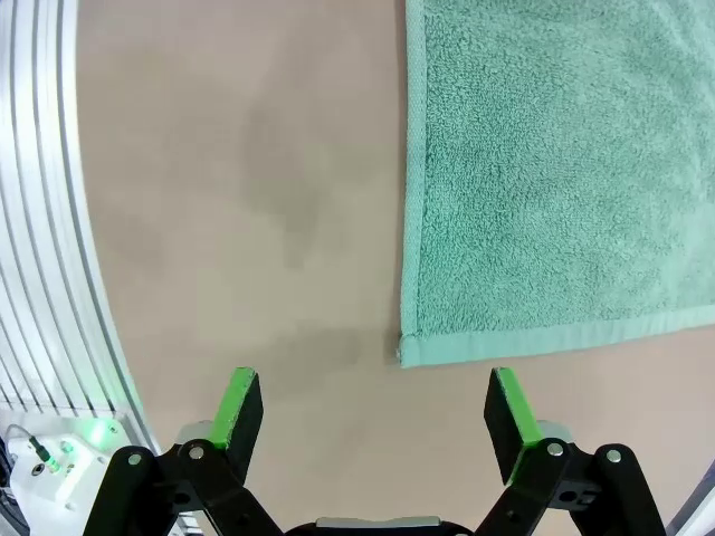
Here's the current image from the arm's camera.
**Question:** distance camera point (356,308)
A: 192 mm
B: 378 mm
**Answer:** A

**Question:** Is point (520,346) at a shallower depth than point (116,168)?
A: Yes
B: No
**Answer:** B

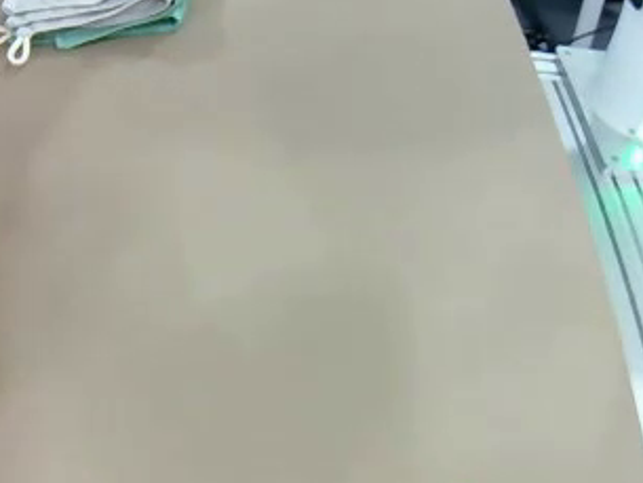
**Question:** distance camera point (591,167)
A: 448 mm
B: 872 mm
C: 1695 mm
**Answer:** B

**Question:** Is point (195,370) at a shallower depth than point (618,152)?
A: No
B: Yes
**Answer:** B

